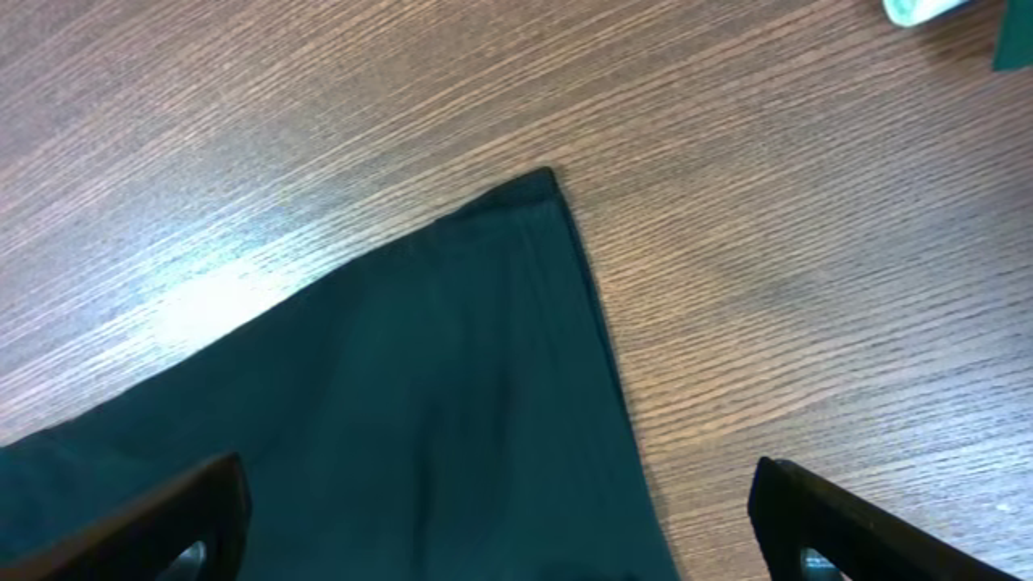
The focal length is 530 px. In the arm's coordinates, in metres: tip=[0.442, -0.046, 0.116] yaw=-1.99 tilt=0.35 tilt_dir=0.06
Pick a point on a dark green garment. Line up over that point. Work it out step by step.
Dark green garment: at (410, 401)
Where the gripper would land: (562, 339)
Error right in the image ≈ -0.067 m
Error up in the image ≈ -0.031 m
Image right, in the arm's axes = (cos(yaw), sin(yaw)) = (cos(-1.99), sin(-1.99)) = (-0.407, -0.913)
Image up, in the arm's axes = (-sin(yaw), cos(yaw)) = (0.913, -0.407)
Move = error right * image right + error up * image up = -0.067 * (-0.407, -0.913) + (-0.031) * (0.913, -0.407) = (-0.001, 0.074) m
New position = tip + move = (0.442, -0.046) + (-0.001, 0.074) = (0.441, 0.028) m
Distance to move = sqrt((-0.001)^2 + 0.074^2) = 0.074 m
Lined up already (within 0.02 m)? 0.074 >= 0.02, so no
